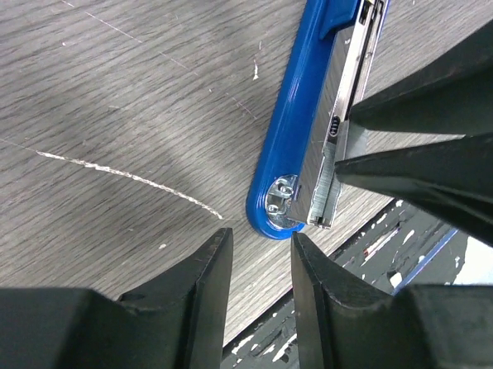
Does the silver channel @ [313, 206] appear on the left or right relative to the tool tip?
right
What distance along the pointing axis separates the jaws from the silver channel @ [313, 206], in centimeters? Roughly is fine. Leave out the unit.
1
